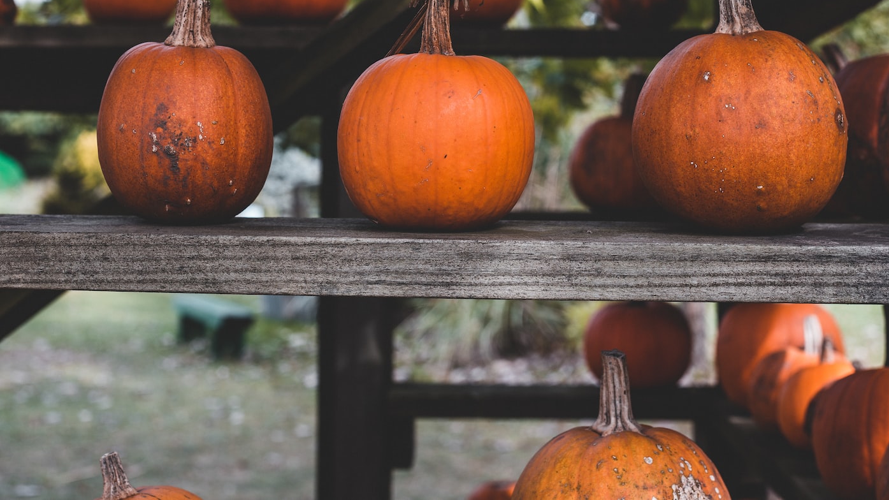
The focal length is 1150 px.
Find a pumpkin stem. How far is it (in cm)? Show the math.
Location: (615, 397)
Edges: (614, 349), (615, 433)
Span in the image = √((615 - 614)² + (433 - 349)²) = 84 px
Actual span ≈ 9.2 cm
Depth = focal length · actual span / span in the image = 1150 · 9.2 / 84 = 126.0 cm
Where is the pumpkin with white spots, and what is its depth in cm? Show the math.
Location: (619, 455)
Edges: (535, 453), (711, 461)
Span in the image = √((711 - 535)² + (461 - 453)²) = 176 px
Actual span ≈ 18.5 cm
Depth = focal length · actual span / span in the image = 1150 · 18.5 / 176 = 120.9 cm
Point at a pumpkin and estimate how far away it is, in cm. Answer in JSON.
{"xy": [436, 129], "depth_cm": 118.5}
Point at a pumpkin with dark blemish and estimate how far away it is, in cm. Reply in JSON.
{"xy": [742, 126], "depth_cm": 116.5}
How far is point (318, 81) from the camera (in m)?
1.535
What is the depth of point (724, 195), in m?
1.167
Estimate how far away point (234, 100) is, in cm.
125.0
